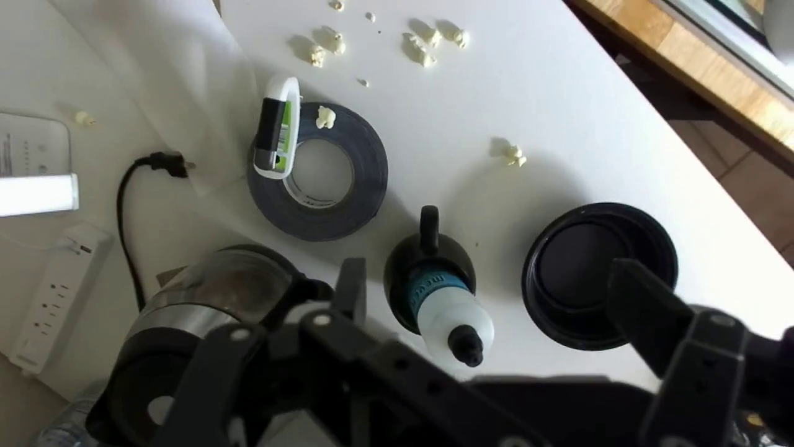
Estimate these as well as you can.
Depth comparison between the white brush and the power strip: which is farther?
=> the power strip
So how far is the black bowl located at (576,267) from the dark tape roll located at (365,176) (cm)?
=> 28.9 cm
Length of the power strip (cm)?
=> 20.9 cm
